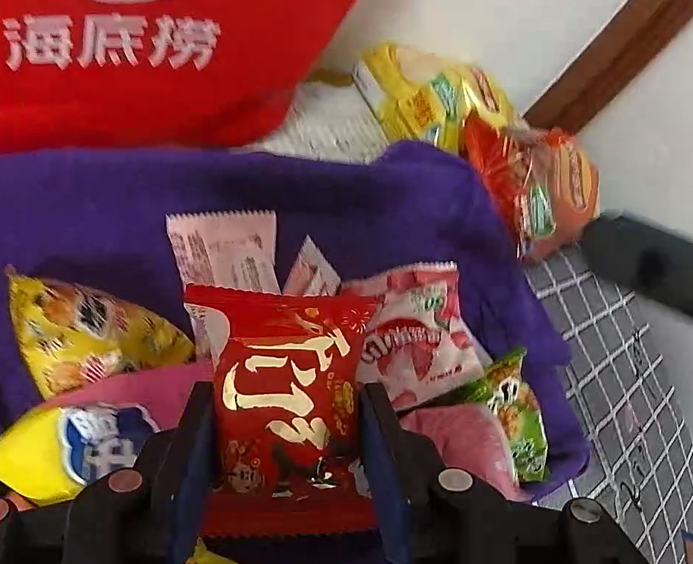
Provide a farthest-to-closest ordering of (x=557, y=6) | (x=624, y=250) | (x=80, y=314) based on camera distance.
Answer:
(x=557, y=6) > (x=80, y=314) > (x=624, y=250)

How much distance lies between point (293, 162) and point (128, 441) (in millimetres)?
172

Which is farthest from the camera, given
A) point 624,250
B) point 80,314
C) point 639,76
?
point 639,76

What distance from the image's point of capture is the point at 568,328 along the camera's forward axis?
1.133 ft

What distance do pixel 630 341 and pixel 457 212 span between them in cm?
26.5

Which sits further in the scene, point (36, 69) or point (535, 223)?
point (535, 223)

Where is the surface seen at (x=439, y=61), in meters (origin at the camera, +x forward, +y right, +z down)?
(0.345, 0.083, -0.185)

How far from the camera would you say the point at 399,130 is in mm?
340

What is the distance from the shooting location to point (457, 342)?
8.53 inches

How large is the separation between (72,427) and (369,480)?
86 millimetres

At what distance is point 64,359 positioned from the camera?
0.432 feet

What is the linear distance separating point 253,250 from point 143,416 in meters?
0.11

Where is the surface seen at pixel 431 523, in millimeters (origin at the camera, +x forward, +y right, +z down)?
(75, 17, 45)

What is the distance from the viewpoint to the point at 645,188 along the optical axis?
513 millimetres

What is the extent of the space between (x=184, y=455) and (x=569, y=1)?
558mm

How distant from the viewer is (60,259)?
0.18 metres

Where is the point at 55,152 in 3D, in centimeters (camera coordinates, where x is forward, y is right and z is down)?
(17.1, -13.4, -6.1)

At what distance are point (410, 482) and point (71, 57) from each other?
7.87 inches

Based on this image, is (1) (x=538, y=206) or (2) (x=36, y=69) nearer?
(2) (x=36, y=69)

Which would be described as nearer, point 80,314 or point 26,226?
point 80,314

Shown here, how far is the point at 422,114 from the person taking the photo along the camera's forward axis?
12.71 inches

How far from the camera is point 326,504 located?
4.13 inches

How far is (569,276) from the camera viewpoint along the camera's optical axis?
38.0 centimetres
